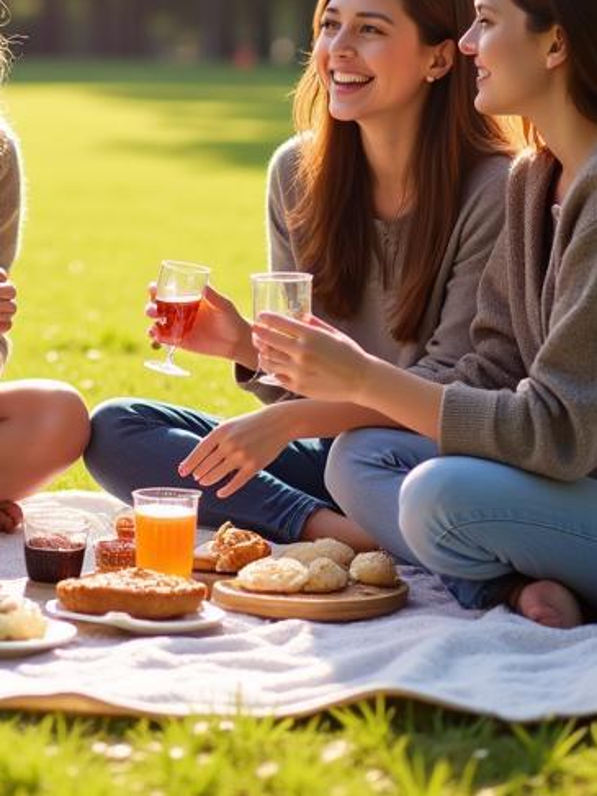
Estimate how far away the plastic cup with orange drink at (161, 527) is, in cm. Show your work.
Edges: (166, 488), (166, 576)
Real size ≈ 23.8 cm
Apparent size = 576 - 488 = 88 px
Focal length ≈ 1910 px
Distance = focal length * real size / apparent size = 1910 * 23.8 / 88 = 516.6 cm
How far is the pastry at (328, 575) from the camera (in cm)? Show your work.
Edges: (305, 583), (350, 583)
Real size ≈ 12.0 cm
Apparent size = 350 - 305 = 45 px
Distance = focal length * real size / apparent size = 1910 * 12.0 / 45 = 509.3 cm
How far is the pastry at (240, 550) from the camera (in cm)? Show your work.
Edges: (210, 550), (271, 550)
Real size ≈ 17.9 cm
Apparent size = 271 - 210 = 61 px
Distance = focal length * real size / apparent size = 1910 * 17.9 / 61 = 560.5 cm
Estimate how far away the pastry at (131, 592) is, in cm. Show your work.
Edges: (56, 587), (205, 599)
Real size ≈ 38.4 cm
Apparent size = sqrt((205 - 56)^2 + (599 - 587)^2) = 149 px
Distance = focal length * real size / apparent size = 1910 * 38.4 / 149 = 492.2 cm
